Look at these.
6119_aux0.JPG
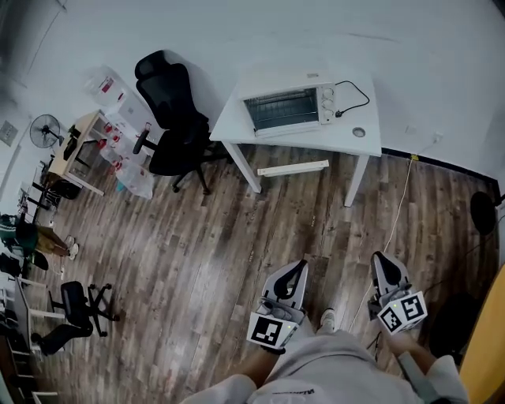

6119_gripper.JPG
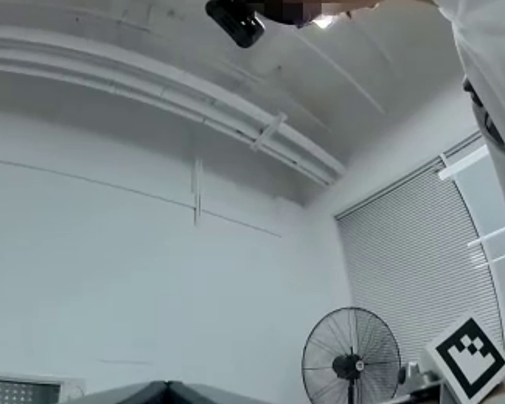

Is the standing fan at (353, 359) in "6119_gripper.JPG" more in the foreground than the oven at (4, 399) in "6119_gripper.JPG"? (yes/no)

no

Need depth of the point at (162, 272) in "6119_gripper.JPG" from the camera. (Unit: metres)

1.23

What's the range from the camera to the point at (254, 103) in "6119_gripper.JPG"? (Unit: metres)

2.43

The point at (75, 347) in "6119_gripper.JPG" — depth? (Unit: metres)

0.71

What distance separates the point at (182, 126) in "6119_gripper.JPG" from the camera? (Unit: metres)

2.13

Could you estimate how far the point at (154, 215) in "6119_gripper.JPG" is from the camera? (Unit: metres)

1.42

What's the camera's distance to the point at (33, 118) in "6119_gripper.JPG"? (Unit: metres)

1.22

